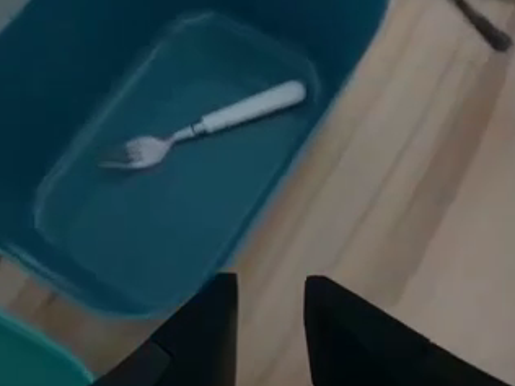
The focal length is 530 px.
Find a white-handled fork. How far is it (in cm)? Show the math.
Location: (142, 152)
Edges: (102, 167), (305, 92)
Size in the image = √((305 − 102)² + (167 − 92)²) = 216 px
Actual size ≈ 16.7 cm
Distance = focal length × actual size ÷ size in the image = 530 × 16.7 ÷ 216 = 41.0 cm
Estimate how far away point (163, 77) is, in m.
0.427
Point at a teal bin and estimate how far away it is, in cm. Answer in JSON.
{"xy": [171, 21], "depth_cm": 43.4}
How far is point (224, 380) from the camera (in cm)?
7.7
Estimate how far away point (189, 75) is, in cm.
42.8
